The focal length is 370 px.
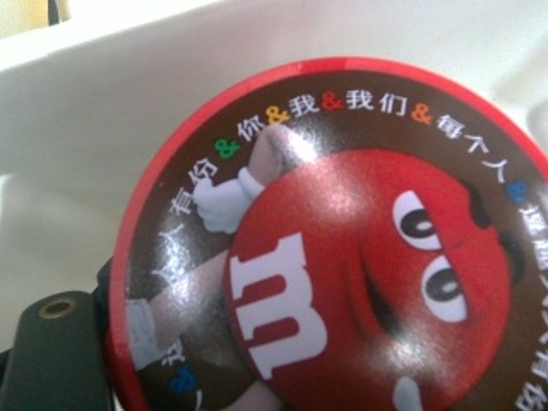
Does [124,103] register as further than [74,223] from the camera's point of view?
No

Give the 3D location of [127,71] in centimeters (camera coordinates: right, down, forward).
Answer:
(-2.4, -2.2, 6.1)

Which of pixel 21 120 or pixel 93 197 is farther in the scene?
pixel 93 197

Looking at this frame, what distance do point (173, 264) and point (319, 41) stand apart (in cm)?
4.9

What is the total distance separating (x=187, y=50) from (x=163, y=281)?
37 mm

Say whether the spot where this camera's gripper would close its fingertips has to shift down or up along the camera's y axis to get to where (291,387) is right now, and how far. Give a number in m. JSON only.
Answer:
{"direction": "down", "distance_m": 0.019}

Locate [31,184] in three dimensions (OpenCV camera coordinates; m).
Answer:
(-0.050, -0.004, 0.078)

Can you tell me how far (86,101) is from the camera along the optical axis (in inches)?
2.52

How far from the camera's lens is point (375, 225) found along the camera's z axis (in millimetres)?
56

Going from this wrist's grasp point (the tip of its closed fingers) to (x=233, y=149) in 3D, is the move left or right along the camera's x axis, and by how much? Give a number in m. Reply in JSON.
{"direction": "left", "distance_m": 0.019}

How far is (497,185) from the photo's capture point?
55 millimetres

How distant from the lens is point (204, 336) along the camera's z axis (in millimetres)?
54

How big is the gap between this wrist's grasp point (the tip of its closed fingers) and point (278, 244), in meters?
0.057

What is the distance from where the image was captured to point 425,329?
5.3 cm

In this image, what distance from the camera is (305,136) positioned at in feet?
0.191

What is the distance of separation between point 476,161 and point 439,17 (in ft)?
0.131

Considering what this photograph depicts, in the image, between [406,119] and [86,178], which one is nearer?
[406,119]

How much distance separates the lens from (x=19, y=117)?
6.2cm

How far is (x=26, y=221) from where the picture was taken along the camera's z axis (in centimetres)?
8.1

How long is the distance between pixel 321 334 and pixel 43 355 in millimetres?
42

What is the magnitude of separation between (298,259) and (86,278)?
0.258 feet

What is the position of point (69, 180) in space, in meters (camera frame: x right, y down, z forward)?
(-0.045, -0.006, 0.084)

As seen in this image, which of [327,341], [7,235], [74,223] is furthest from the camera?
[74,223]

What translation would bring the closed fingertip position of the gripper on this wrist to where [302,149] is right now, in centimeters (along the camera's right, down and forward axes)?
(-0.8, -1.5, -5.4)

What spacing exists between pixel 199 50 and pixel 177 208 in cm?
2.7

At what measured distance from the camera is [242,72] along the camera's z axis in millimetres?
72

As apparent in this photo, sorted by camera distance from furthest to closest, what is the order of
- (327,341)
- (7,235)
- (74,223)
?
(74,223), (7,235), (327,341)
